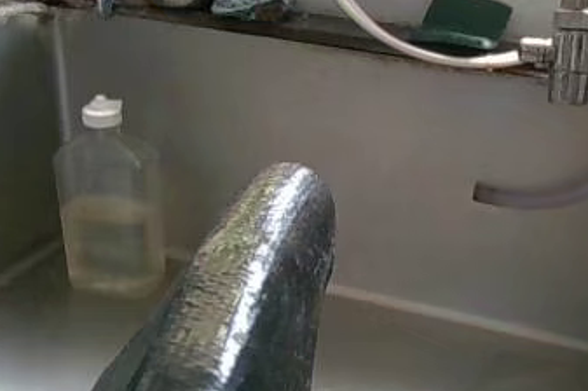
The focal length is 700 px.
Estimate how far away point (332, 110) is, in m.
0.566
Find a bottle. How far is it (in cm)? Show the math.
Position in the image: (110, 199)
Edge pixels: (99, 94), (119, 296)
Apparent size = √((119 − 99)² + (296 − 94)²) = 203 px
Actual size ≈ 17.3 cm
Distance from the camera = focal length × actual size / apparent size = 700 × 17.3 / 203 = 59.7 cm
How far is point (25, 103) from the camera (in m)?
0.585
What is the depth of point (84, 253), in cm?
58.6
